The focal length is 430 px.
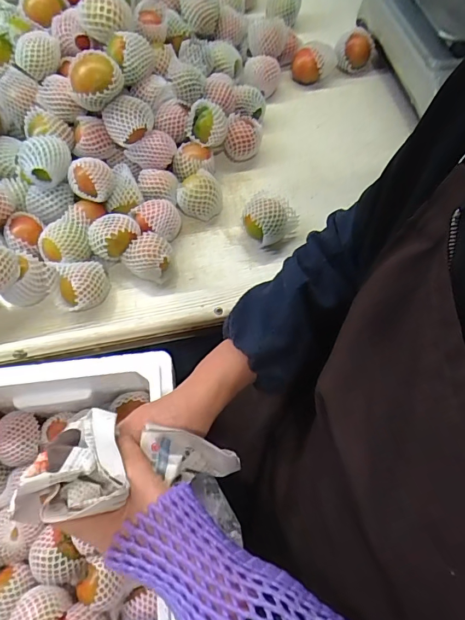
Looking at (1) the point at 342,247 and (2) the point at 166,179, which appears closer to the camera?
(1) the point at 342,247

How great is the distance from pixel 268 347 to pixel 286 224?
8.31 inches

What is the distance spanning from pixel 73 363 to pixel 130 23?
474 millimetres

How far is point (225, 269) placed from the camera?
1.854 feet

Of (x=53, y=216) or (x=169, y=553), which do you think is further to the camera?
(x=53, y=216)

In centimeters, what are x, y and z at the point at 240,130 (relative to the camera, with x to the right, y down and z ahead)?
(1.2, -25.8, 61.1)

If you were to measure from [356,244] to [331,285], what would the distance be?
2.11 inches

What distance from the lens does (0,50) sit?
1.858 ft

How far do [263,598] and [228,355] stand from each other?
0.686ft

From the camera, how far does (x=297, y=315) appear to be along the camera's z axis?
1.371 feet

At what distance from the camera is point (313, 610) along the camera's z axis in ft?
0.96

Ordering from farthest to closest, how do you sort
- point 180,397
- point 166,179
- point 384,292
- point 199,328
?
1. point 166,179
2. point 199,328
3. point 180,397
4. point 384,292

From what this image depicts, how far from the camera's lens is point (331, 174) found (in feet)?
2.08

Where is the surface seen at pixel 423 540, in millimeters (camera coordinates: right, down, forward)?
(96, 116, 214)

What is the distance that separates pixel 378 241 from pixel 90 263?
0.34 m

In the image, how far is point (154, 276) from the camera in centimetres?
53.0

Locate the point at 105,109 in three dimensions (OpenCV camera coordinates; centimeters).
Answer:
(-16.8, -26.6, 56.2)

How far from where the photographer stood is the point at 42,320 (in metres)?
0.53

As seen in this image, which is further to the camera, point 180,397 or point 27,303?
point 27,303

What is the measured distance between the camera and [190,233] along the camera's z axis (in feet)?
1.93

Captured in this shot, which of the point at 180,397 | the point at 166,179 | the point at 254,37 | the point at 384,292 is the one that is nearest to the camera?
the point at 384,292

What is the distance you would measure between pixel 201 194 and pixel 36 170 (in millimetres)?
205

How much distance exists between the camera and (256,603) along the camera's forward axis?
0.923 ft
